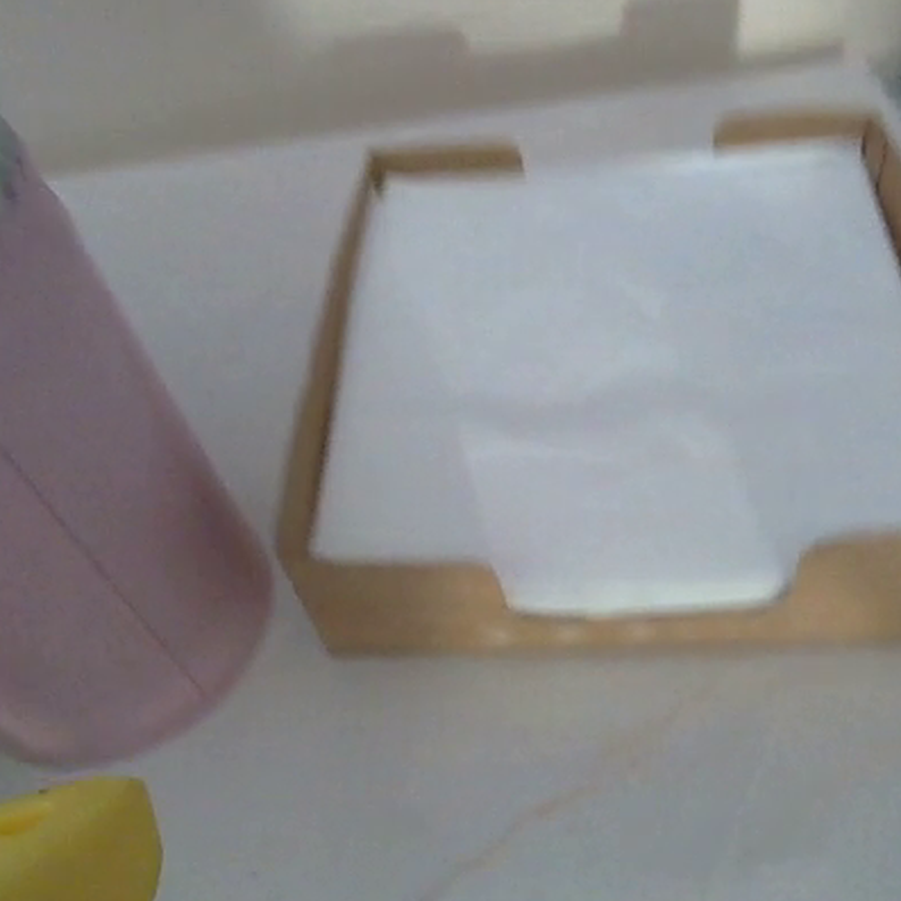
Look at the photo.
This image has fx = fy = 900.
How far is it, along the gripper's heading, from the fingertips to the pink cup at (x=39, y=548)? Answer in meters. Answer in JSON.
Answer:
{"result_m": 0.108}
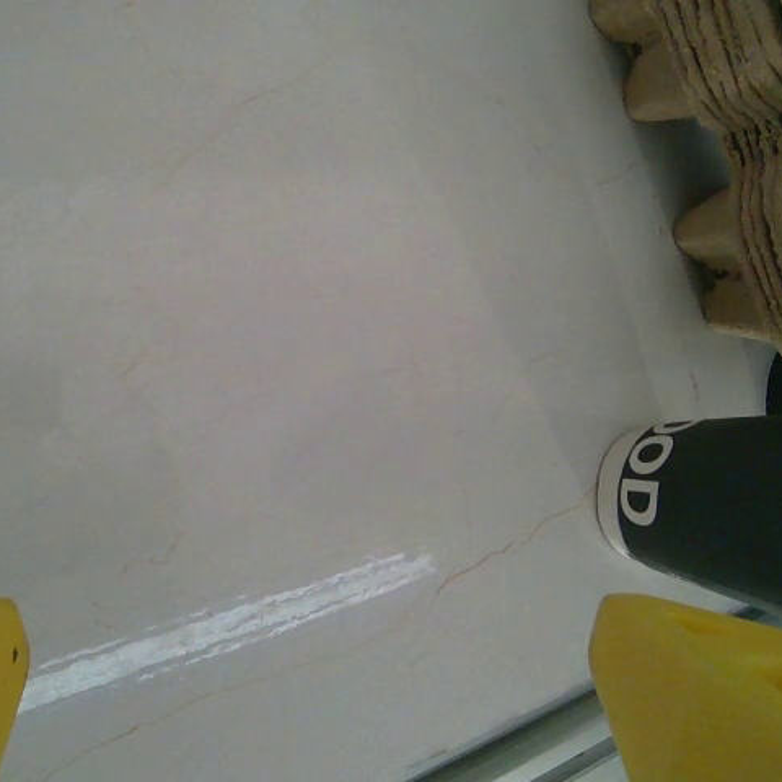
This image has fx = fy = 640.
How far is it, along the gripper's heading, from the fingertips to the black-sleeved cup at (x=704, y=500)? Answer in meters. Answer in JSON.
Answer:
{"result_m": 0.125}
